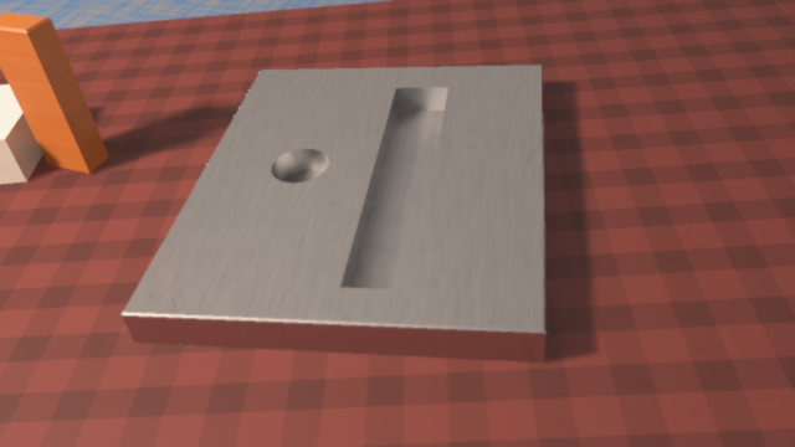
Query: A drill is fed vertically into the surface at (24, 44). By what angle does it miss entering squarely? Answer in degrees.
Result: 89
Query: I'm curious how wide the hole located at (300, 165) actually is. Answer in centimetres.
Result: 2
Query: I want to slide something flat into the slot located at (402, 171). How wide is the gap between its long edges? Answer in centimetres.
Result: 2
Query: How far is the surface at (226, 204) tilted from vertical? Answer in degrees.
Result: 90
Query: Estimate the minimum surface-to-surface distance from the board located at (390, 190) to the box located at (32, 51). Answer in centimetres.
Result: 5
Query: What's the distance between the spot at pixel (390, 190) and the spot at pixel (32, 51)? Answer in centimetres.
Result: 13
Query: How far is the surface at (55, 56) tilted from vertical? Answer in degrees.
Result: 0
